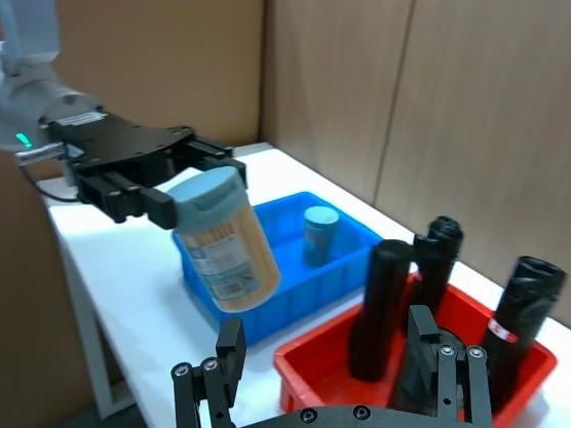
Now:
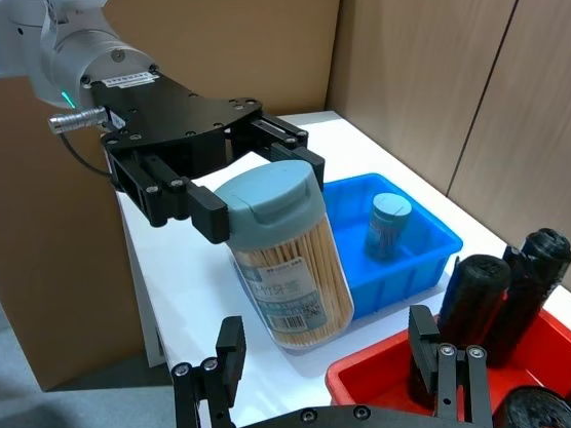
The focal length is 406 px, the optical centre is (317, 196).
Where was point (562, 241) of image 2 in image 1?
[454, 224]
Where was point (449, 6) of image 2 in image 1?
[354, 43]
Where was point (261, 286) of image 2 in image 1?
[205, 262]
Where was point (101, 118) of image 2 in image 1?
[59, 151]
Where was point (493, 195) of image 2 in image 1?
[411, 200]
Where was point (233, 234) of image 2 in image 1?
[180, 222]
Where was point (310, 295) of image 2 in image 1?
[244, 264]
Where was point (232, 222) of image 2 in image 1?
[178, 211]
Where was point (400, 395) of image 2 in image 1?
[342, 375]
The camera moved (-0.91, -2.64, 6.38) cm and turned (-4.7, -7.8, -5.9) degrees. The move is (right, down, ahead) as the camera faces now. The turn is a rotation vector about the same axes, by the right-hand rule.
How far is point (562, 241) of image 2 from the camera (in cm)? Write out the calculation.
Match in image 1: (454, 224)
Lens distortion: small
Without the rotation = (454, 224) rotated by (4.7, 7.8, 5.9) degrees = (516, 209)
Disparity in x = 516 - 562 = -46 px
Pixels from centre = 516 - 317 = 199 px
Depth = (focal length * move right - pixels from centre * move ahead) / disparity = (406 * (-0.91) - 199 * 6.38) / (-46) = (-369.46 - 1269.62) / (-46) = -1639.08 / (-46) = 35.6 cm
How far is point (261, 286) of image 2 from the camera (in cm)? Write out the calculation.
Match in image 1: (205, 262)
Lens distortion: small
Without the rotation = (205, 262) rotated by (4.7, 7.8, 5.9) degrees = (259, 218)
Disparity in y = 218 - 286 = -68 px
Pixels from centre = 218 - 196 = 22 px
Depth = (focal length * move down - pixels from centre * move ahead) / disparity = (406 * (-2.64) - 22 * 6.38) / (-68) = (-1071.84 - 140.36) / (-68) = -1212.2 / (-68) = 17.8 cm
